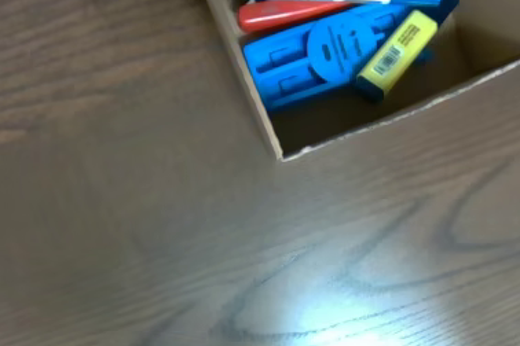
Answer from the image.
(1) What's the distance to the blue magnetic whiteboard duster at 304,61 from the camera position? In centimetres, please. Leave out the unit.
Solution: 34.2
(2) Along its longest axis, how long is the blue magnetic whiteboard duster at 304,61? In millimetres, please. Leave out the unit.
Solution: 117
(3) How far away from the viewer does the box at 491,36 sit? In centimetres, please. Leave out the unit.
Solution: 33.5
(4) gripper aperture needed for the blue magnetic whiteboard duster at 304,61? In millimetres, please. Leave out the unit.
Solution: 51
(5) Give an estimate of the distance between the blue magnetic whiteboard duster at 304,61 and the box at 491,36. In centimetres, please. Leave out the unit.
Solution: 14.2
